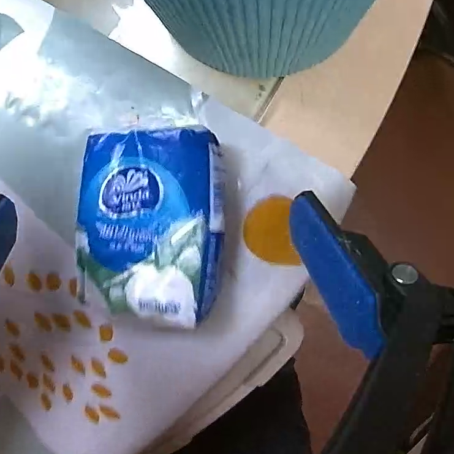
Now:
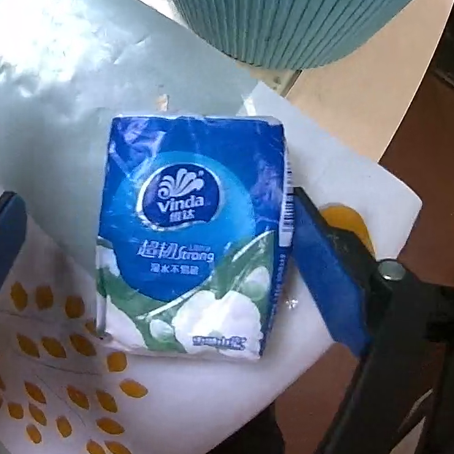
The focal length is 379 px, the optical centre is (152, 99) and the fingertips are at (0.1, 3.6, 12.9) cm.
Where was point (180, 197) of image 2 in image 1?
[130, 191]
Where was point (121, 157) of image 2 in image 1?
[90, 164]
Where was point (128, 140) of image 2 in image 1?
[96, 151]
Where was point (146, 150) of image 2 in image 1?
[107, 157]
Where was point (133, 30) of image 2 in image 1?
[108, 65]
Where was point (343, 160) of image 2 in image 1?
[283, 156]
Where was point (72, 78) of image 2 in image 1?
[65, 107]
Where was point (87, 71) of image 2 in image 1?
[77, 100]
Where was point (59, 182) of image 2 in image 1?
[58, 187]
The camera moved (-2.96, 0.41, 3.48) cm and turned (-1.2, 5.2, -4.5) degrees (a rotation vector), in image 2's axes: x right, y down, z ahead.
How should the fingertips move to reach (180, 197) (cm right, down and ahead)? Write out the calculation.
In image 1: (130, 191)
Lens distortion: small
Without the rotation = (130, 191) rotated by (1.2, -5.2, 4.5) degrees = (89, 180)
Shift in x = 89 - 180 = -91 px
Pixels from centre = 89 - 152 = -63 px
Depth = (focal length · move right - pixels from centre · move ahead) / shift = (379 · (-2.96) - (-63) · 3.48) / (-91) = (-1121.84 - (-219.24)) / (-91) = -902.6 / (-91) = 9.9 cm
Right of the camera = (x - centre x) · depth / focal length = (180 - 152) · 9.9 / 379 = 0.7 cm
Down from the camera = (y - centre y) · depth / focal length = (197 - 99) · 9.9 / 379 = 2.6 cm
From the fingertips = (right, down, depth) - fingertips = (0.7, 2.6, 9.9) - (0.1, 3.6, 12.9) = (0.6, -1.0, -3.0) cm
Between the fingers? maybe
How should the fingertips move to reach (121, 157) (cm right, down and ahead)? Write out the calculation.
In image 1: (90, 164)
Lens distortion: small
Without the rotation = (90, 164) rotated by (1.2, -5.2, 4.5) degrees = (50, 151)
Shift in x = 50 - 121 = -71 px
Pixels from centre = 50 - 152 = -102 px
Depth = (focal length · move right - pixels from centre · move ahead) / shift = (379 · (-2.96) - (-102) · 3.48) / (-71) = (-1121.84 - (-354.96)) / (-71) = -766.88 / (-71) = 10.8 cm
Right of the camera = (x - centre x) · depth / focal length = (121 - 152) · 10.8 / 379 = -0.9 cm
Down from the camera = (y - centre y) · depth / focal length = (157 - 99) · 10.8 / 379 = 1.7 cm
From the fingertips = (right, down, depth) - fingertips = (-0.9, 1.7, 10.8) - (0.1, 3.6, 12.9) = (-1.0, -1.9, -2.1) cm
Between the fingers? no
